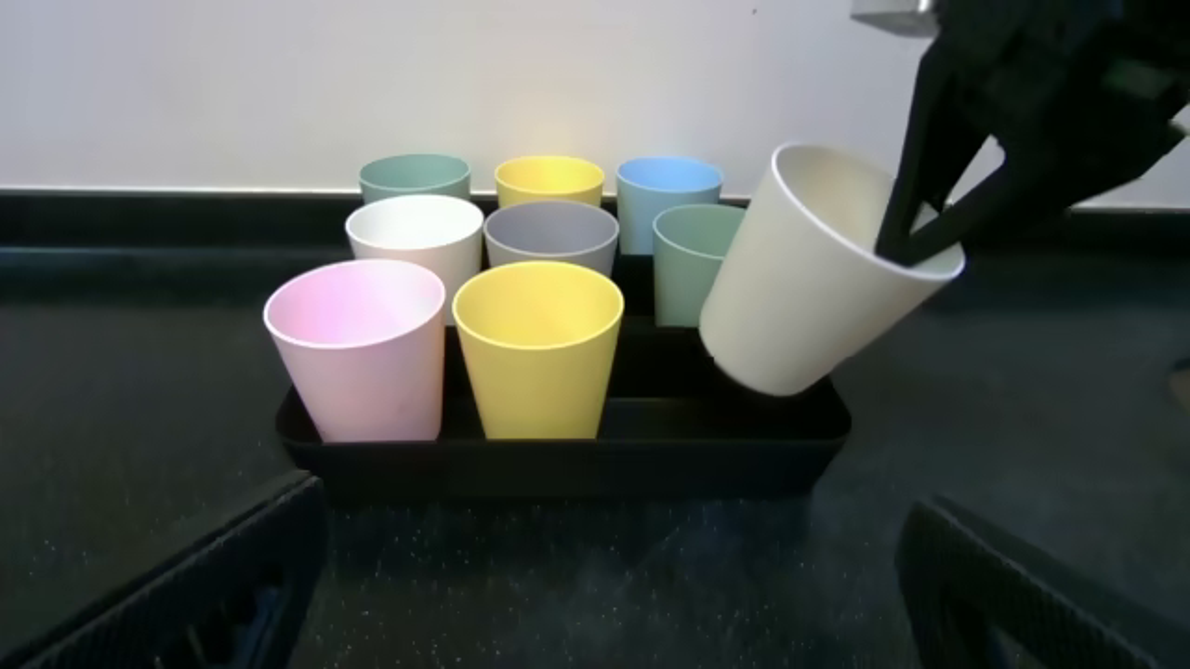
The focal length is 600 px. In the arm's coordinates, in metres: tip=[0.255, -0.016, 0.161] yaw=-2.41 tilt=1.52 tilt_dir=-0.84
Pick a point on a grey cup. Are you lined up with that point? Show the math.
Grey cup: pixel (551, 236)
Going straight down, the gripper lands: below the picture
Offset right in the picture ≈ -0.035 m
Offset up in the picture ≈ 0.274 m
Picture right, in the arm's axes = (cos(yaw), sin(yaw)) = (cos(-2.41), sin(-2.41)) = (-0.744, -0.668)
Picture up, in the arm's axes = (-sin(yaw), cos(yaw)) = (0.668, -0.744)
Move = offset right × picture right + offset up × picture up = -0.035 × (-0.744, -0.668) + 0.274 × (0.668, -0.744) = (0.209, -0.180) m
Goal = tip + move = (0.255, -0.016) + (0.209, -0.180) = (0.464, -0.196) m
Length of the move = √(0.209² + (-0.180)²) = 0.276 m
Lined up (within 0.02 m)? 0.276 ≥ 0.02, so no
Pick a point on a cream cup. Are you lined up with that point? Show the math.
Cream cup: pixel (817, 279)
Going straight down, the gripper lands: below the picture
Offset right in the picture ≈ 0.069 m
Offset up in the picture ≈ 0.117 m
Picture right, in the arm's axes = (cos(yaw), sin(yaw)) = (cos(-2.41), sin(-2.41)) = (-0.744, -0.668)
Picture up, in the arm's axes = (-sin(yaw), cos(yaw)) = (0.668, -0.744)
Move = offset right × picture right + offset up × picture up = 0.069 × (-0.744, -0.668) + 0.117 × (0.668, -0.744) = (0.027, -0.133) m
Goal = tip + move = (0.255, -0.016) + (0.027, -0.133) = (0.282, -0.149) m
Length of the move = √(0.027² + (-0.133)²) = 0.136 m
Lined up (within 0.02 m)? 0.136 ≥ 0.02, so no
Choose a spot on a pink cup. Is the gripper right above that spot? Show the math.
Pink cup: pixel (359, 348)
Going straight down, the gripper lands: below the picture
Offset right in the picture ≈ -0.090 m
Offset up in the picture ≈ 0.123 m
Picture right, in the arm's axes = (cos(yaw), sin(yaw)) = (cos(-2.41), sin(-2.41)) = (-0.744, -0.668)
Picture up, in the arm's axes = (-sin(yaw), cos(yaw)) = (0.668, -0.744)
Move = offset right × picture right + offset up × picture up = -0.090 × (-0.744, -0.668) + 0.123 × (0.668, -0.744) = (0.149, -0.031) m
Goal = tip + move = (0.255, -0.016) + (0.149, -0.031) = (0.404, -0.047) m
Length of the move = √(0.149² + (-0.031)²) = 0.152 m
Lined up (within 0.02 m)? 0.152 ≥ 0.02, so no
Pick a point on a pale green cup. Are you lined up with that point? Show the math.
Pale green cup: pixel (692, 261)
Going straight down, the gripper lands: below the picture
Offset right in the picture ≈ 0.044 m
Offset up in the picture ≈ 0.227 m
Picture right, in the arm's axes = (cos(yaw), sin(yaw)) = (cos(-2.41), sin(-2.41)) = (-0.744, -0.668)
Picture up, in the arm's axes = (-sin(yaw), cos(yaw)) = (0.668, -0.744)
Move = offset right × picture right + offset up × picture up = 0.044 × (-0.744, -0.668) + 0.227 × (0.668, -0.744) = (0.119, -0.198) m
Goal = tip + move = (0.255, -0.016) + (0.119, -0.198) = (0.374, -0.214) m
Length of the move = √(0.119² + (-0.198)²) = 0.231 m
Lined up (within 0.02 m)? 0.231 ≥ 0.02, so no
